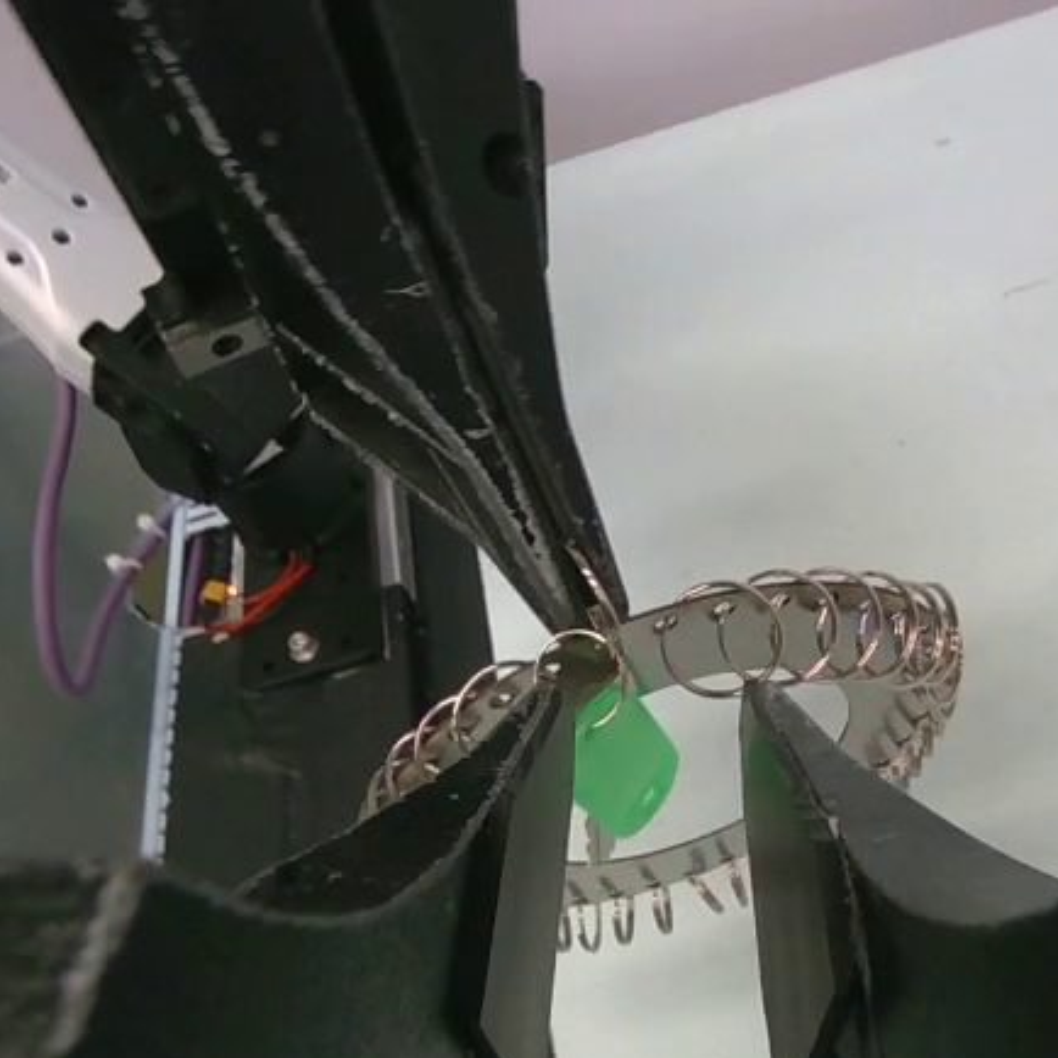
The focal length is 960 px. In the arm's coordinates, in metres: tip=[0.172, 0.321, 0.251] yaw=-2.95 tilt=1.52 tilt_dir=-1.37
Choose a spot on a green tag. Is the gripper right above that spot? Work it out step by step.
Green tag: at (630, 761)
Spot straight below the gripper: (786, 1021)
Gap right in the image ≈ -0.011 m
Gap up in the image ≈ 0.005 m
Image right, in the arm's axes = (cos(yaw), sin(yaw)) = (cos(-2.95), sin(-2.95)) = (-0.982, -0.190)
Image up, in the arm's axes = (-sin(yaw), cos(yaw)) = (0.190, -0.982)
Move = gap right × image right + gap up × image up = -0.011 × (-0.982, -0.190) + 0.005 × (0.190, -0.982) = (0.012, -0.003) m
Goal = tip + move = (0.172, 0.321) + (0.012, -0.003) = (0.184, 0.318) m
Length of the move = √(0.012² + (-0.003)²) = 0.012 m
Lined up (within 0.02 m)? 0.012 < 0.02, so yes
